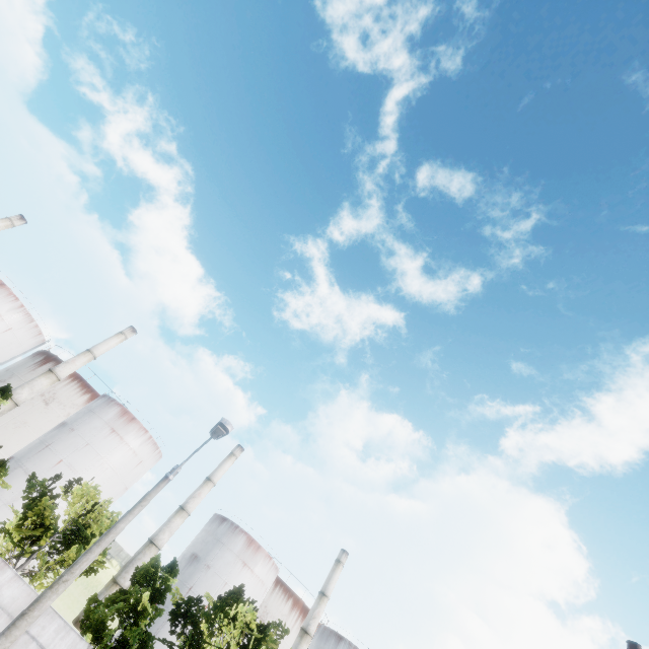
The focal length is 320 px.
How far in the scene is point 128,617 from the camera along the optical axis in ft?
62.5

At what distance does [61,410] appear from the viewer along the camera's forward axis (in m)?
70.6

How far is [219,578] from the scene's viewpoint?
41.8m

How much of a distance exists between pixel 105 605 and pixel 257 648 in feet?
30.2

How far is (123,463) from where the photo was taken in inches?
1676

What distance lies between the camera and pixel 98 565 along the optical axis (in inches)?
656

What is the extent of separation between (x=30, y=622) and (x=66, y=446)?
41.4 m

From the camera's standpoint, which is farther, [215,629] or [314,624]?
[314,624]

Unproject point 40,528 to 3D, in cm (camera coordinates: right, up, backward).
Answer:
(-1389, -998, -1585)

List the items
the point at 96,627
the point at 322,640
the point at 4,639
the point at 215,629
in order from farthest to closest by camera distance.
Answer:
1. the point at 322,640
2. the point at 215,629
3. the point at 96,627
4. the point at 4,639

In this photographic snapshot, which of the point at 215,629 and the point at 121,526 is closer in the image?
the point at 121,526

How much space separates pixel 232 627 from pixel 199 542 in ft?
104

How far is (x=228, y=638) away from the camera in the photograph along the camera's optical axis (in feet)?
62.1

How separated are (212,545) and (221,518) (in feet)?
12.0

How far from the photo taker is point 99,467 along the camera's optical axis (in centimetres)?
4056

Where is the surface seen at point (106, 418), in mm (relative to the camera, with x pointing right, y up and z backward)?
(-29033, -12520, -43312)

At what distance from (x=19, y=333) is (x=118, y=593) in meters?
42.5

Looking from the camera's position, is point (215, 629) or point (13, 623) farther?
point (215, 629)

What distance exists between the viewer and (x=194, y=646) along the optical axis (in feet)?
71.9

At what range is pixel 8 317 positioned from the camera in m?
43.3

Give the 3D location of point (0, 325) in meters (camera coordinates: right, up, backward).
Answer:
(-42.68, -0.07, -42.75)

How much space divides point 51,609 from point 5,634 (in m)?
10.0

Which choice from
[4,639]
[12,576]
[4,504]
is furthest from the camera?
[4,504]
